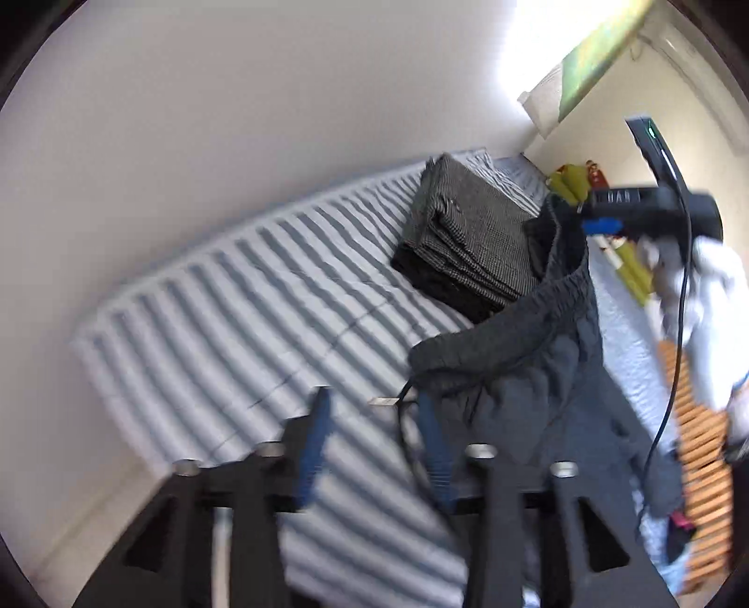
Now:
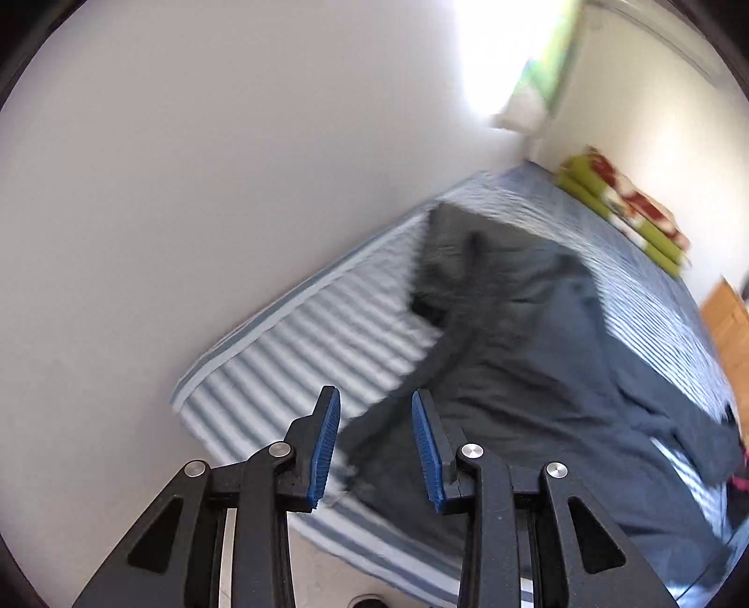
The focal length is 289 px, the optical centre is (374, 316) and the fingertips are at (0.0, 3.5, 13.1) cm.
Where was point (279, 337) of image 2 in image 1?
[227, 267]
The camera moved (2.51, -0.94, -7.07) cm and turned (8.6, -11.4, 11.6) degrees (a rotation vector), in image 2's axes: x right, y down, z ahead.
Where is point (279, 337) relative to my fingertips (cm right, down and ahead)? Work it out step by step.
Match in image 1: (227, 267)
Lens distortion: too large to triangulate
Depth by eye ~ 28.5 cm
Right of the camera ~ -9.7 cm
Down from the camera ~ 2.1 cm
From the fingertips = (right, down, depth) - fingertips = (-9.7, 2.1, 28.5) - (0.0, 3.5, 13.1) = (-9.7, -1.4, 15.4) cm
Is that point where the fingertips would close? no
